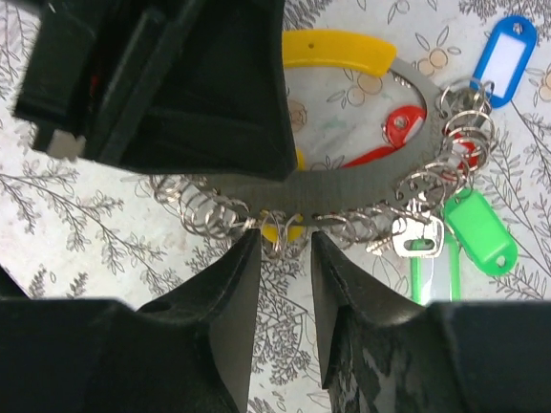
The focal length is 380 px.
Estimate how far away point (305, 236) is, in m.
0.181
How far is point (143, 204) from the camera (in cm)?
18.3
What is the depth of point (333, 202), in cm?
17.4
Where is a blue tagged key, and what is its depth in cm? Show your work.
Position in the image: (504, 51)
Edges: (491, 90), (522, 16)
Size in the image = √((522 - 491)² + (90 - 16)²) = 80 px
Real size ≈ 4.1 cm
Distance = focal length · real size / size in the image = 380 · 4.1 / 80 = 19.5 cm
